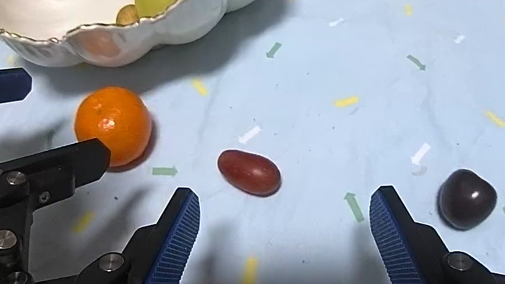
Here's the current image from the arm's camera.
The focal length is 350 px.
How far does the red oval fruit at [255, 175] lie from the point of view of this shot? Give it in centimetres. about 16.5 centimetres
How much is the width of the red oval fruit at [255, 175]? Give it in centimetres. about 1.9 centimetres
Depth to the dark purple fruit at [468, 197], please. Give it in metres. about 0.143 metres
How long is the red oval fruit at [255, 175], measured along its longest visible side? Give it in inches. about 1.3 inches
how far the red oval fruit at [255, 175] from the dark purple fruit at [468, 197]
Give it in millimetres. about 103 millimetres
